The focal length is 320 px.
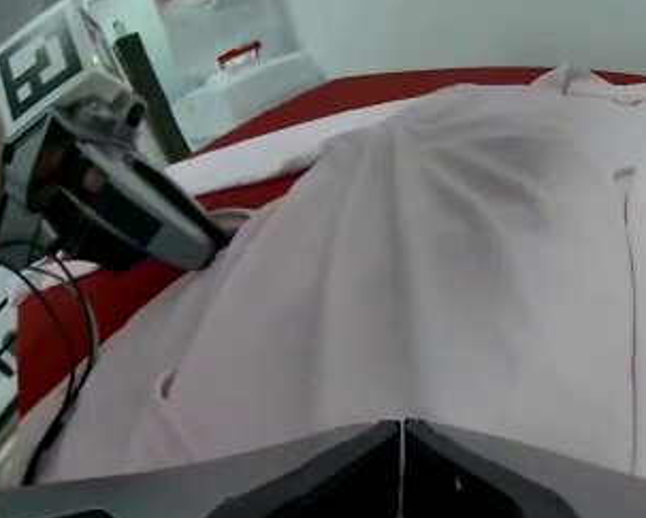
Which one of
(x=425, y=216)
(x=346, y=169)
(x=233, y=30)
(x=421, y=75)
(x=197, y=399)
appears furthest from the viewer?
(x=233, y=30)

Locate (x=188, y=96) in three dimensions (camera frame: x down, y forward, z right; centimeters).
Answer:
(-37.8, 72.3, -32.9)

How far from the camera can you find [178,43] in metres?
0.663

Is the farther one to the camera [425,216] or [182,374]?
[425,216]

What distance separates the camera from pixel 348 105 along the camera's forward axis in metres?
0.505

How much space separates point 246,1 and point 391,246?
745 millimetres

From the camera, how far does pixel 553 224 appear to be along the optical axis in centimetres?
14.4

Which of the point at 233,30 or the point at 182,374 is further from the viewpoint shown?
the point at 233,30

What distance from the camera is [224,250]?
0.739ft

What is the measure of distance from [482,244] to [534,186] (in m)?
0.061

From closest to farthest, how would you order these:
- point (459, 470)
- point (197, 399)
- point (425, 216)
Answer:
point (459, 470)
point (197, 399)
point (425, 216)

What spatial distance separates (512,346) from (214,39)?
81.0 centimetres

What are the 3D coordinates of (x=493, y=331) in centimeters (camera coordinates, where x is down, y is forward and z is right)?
(3.1, 11.8, 7.0)

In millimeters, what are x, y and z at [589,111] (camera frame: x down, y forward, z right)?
(-163, 249, 272)

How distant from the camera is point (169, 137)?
2.008m

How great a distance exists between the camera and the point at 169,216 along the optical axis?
0.198 metres

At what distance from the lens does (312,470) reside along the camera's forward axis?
0.075 m

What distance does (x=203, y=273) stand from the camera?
0.705 feet

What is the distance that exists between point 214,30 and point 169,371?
0.741 m

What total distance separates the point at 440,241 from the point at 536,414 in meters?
0.103

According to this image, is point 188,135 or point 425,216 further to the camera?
point 188,135

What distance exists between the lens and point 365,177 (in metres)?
0.252

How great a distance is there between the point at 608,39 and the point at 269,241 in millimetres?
599
